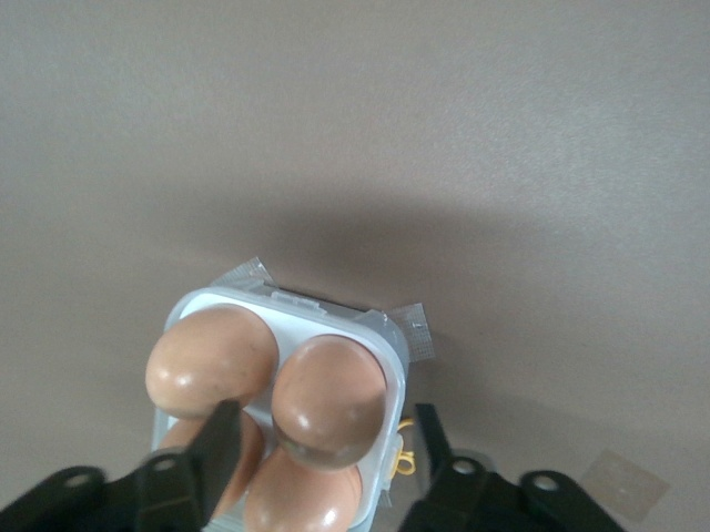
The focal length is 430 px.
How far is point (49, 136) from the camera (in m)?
0.22
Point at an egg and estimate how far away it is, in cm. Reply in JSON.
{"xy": [217, 355], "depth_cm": 15.2}
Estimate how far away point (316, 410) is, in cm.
14.0
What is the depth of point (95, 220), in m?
0.22
